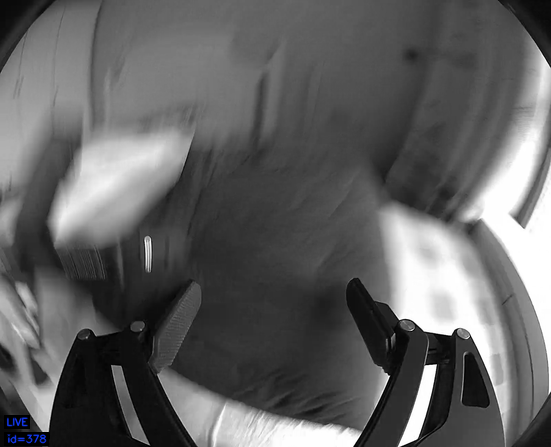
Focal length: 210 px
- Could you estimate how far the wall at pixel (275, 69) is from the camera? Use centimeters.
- Roughly 84.4 cm.
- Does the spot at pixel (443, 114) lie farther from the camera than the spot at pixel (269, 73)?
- No.
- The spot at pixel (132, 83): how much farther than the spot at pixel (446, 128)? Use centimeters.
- Roughly 48.7 cm.
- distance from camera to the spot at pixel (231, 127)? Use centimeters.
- Roughly 106.4 cm.
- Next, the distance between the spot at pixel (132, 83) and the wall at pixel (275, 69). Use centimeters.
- Roughly 112.4 cm.
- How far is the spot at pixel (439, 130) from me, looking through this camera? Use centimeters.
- Roughly 56.1 cm.
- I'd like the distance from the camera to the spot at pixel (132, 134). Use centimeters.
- Roughly 46.2 cm.
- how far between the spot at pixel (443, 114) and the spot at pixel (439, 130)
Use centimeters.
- Roughly 6.9 cm.
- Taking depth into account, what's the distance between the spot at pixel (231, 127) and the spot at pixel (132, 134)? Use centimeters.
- Roughly 68.4 cm.
